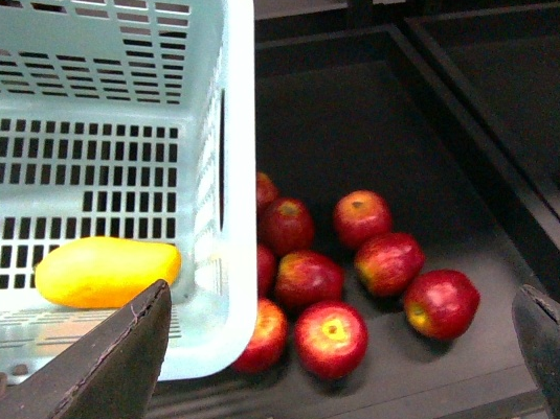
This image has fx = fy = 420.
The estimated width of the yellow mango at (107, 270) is sixty millimetres.
